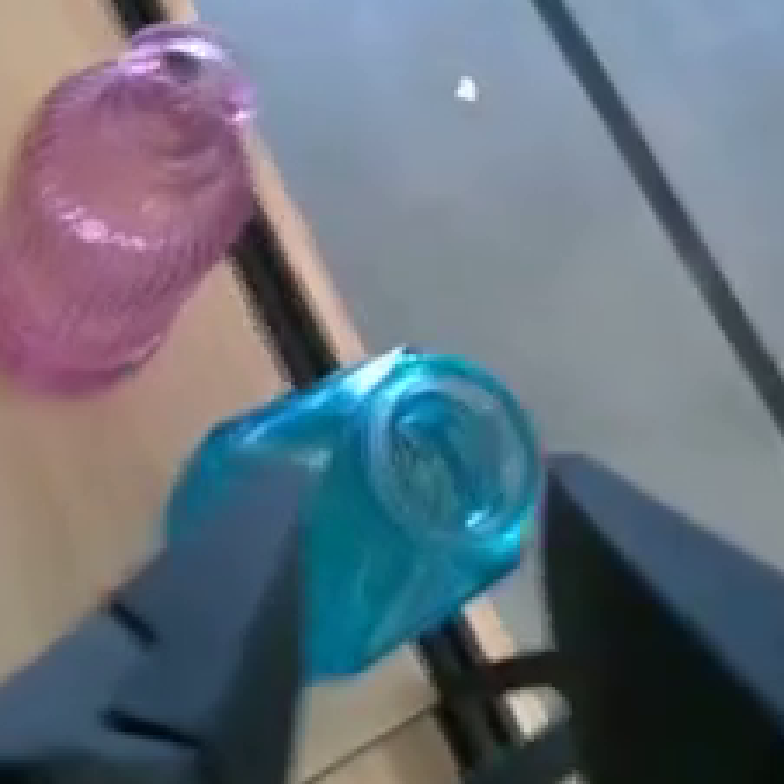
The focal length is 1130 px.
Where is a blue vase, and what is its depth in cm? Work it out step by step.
Pixel: (411, 438)
Edge pixels: (298, 394), (437, 623)
Size in pixels = sqrt((437 - 298)^2 + (623 - 394)^2) = 268 px
Physical size ≈ 6.2 cm
Distance = focal length * physical size / size in pixels = 1130 * 6.2 / 268 = 26.1 cm
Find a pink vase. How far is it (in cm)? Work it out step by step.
Pixel: (126, 209)
Edge pixels: (26, 143), (206, 273)
Size in pixels = sqrt((206 - 26)^2 + (273 - 143)^2) = 222 px
Physical size ≈ 5.8 cm
Distance = focal length * physical size / size in pixels = 1130 * 5.8 / 222 = 29.5 cm
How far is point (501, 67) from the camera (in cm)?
192.1
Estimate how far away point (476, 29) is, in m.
1.94
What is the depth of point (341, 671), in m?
0.26
